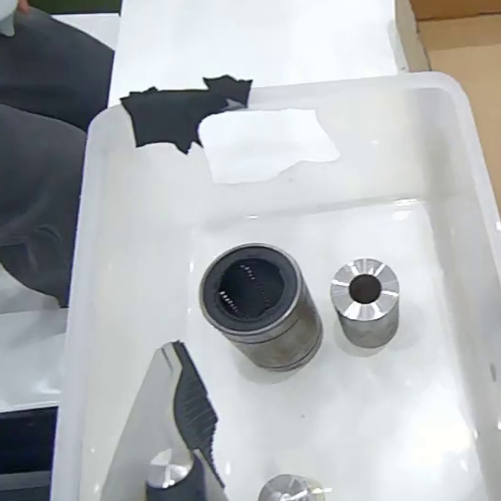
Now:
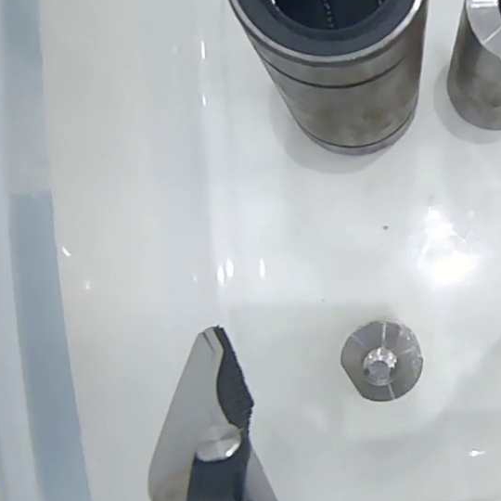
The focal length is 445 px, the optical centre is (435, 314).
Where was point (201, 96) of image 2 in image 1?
[188, 343]
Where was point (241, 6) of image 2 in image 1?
[208, 311]
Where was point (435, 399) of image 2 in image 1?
out of view
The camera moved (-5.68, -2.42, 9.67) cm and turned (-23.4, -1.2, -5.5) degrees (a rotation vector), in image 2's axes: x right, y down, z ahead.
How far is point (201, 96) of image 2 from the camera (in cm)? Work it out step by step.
Same point in image 1: (188, 343)
Lens distortion: too large to triangulate
Estimated depth ≈ 17.0 cm
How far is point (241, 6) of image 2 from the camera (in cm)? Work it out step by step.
Same point in image 1: (208, 311)
Lens distortion: too large to triangulate
Estimated depth ≈ 10.4 cm
